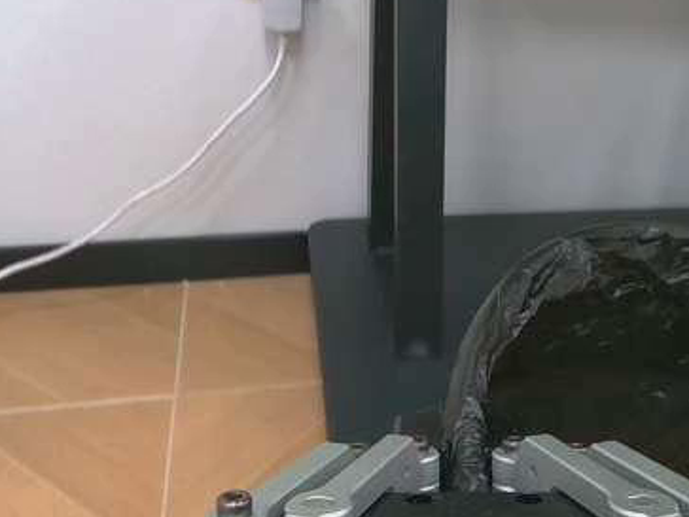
The actual distance between the point at x=19, y=326 and the point at x=226, y=76 is close to 36.5 centimetres.
Relative to the camera, the point at x=16, y=451 sits at a depth of 70.0 centimetres.
From the viewpoint of this photo, the point at x=19, y=326 is 87.6 centimetres away.
Along the camera's viewing axis, the point at x=29, y=233 is 92.1 centimetres out.
From the viewpoint, the point at x=226, y=76 is farther than the point at x=424, y=394 by approximately 23.4 centimetres.
From where the picture was taken, the point at x=328, y=91 is about 87.9 centimetres away.
